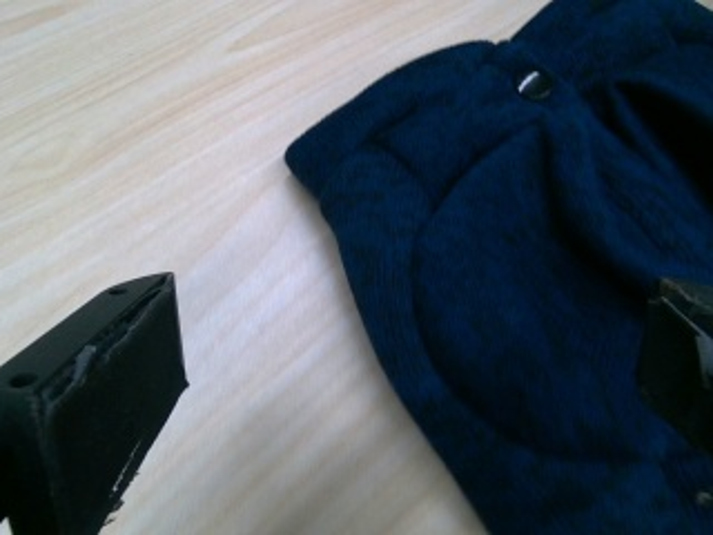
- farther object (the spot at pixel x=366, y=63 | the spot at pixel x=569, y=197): the spot at pixel x=366, y=63
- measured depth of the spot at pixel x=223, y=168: 16.3 centimeters
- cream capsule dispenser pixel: cream capsule dispenser not visible
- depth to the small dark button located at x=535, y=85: 15.9 centimeters
